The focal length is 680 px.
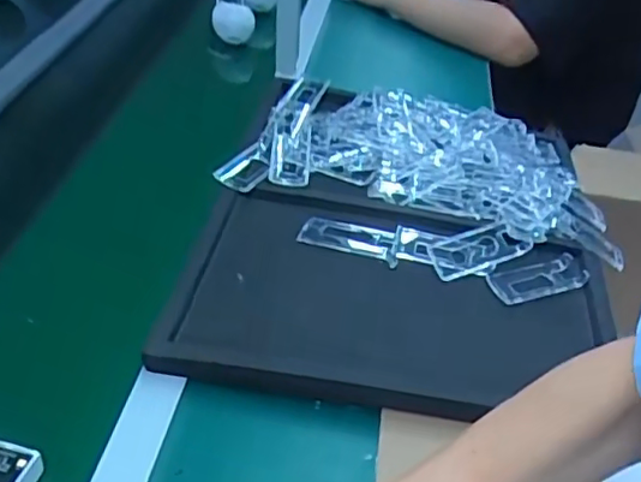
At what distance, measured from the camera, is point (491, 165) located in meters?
0.85

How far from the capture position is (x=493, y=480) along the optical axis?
12.21 inches

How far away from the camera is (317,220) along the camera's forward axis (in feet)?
2.54

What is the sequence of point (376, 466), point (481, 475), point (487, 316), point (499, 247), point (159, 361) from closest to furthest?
point (481, 475) < point (376, 466) < point (159, 361) < point (487, 316) < point (499, 247)

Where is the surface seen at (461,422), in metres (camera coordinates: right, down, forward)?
(0.123, 0.157, 0.566)

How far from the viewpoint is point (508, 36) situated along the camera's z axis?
4.083ft

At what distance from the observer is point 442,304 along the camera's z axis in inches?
26.47

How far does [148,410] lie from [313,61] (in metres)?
0.94

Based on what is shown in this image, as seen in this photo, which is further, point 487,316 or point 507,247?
point 507,247

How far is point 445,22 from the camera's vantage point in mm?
1327

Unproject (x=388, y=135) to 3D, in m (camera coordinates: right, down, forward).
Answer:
(0.091, -0.134, 0.901)

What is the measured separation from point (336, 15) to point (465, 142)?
64.0 centimetres

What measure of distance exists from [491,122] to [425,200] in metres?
0.17

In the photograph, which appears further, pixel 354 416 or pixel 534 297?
pixel 534 297

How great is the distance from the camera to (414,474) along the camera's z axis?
32.8 centimetres

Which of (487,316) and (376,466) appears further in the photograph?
(487,316)

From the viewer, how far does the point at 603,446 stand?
319mm

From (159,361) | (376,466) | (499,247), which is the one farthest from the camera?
(499,247)

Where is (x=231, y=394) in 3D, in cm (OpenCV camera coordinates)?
(-7.7, 13.5, 59.1)

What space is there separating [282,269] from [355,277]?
7.6cm

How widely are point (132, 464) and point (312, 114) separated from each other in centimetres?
54.0

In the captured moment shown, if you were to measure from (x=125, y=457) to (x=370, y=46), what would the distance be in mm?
986

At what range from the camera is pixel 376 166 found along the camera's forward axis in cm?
86.3
